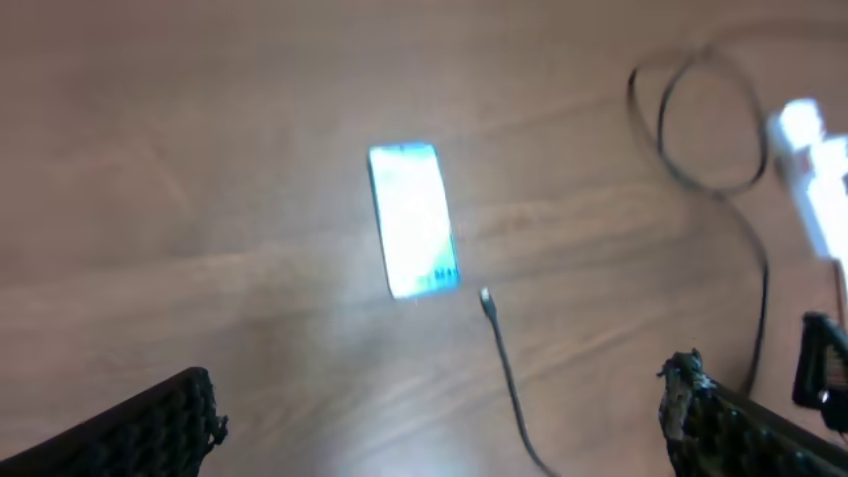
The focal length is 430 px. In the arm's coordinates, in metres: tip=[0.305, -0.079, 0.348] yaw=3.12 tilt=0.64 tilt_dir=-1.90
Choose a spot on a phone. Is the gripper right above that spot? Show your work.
Phone: at (411, 203)
Where the gripper would land: (345, 322)
Offset right in the picture ≈ 0.064 m
Offset up in the picture ≈ 0.126 m
Picture right, in the arm's axes = (cos(yaw), sin(yaw)) = (cos(3.12), sin(3.12)) = (-1.000, 0.022)
Picture up, in the arm's axes = (-sin(yaw), cos(yaw)) = (-0.022, -1.000)
Move = offset right · picture right + offset up · picture up = 0.064 · (-1.000, 0.022) + 0.126 · (-0.022, -1.000) = (-0.067, -0.125) m
Target = tip + move = (0.305, -0.079) + (-0.067, -0.125) = (0.238, -0.204) m
Length of the move = √((-0.067)² + (-0.125)²) = 0.142 m
Lined up (within 0.02 m)? 0.142 ≥ 0.02, so no
